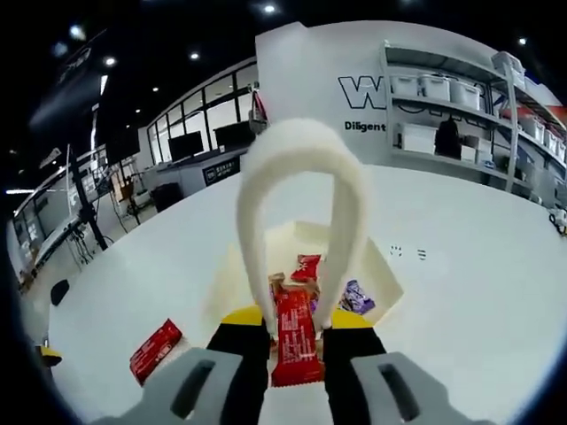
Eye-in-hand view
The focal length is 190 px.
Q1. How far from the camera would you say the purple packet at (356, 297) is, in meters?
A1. About 0.171 meters.

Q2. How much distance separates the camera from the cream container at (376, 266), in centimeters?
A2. About 19.6 centimeters.

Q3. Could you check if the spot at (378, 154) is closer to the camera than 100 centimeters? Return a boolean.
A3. False

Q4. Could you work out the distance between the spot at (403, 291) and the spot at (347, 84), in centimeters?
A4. About 237.0 centimeters.

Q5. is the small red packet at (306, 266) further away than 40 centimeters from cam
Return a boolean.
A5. False

